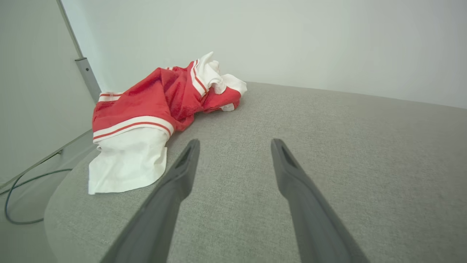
> With respect to the white cloth @ column 127, row 167, does the bundled red-and-white garment @ column 140, row 115 appear down or up in the frame?
up
> Move the bundled red-and-white garment @ column 140, row 115, not the camera: which way, horizontally, gets it centred in the image?
right
> The white cloth @ column 127, row 167 is where the grey cushion @ column 378, row 147 has to end up. Which way does it move, left or right?
left
> Does the white cloth @ column 127, row 167 measure less than 20 cm in width? (Y/N)
Y
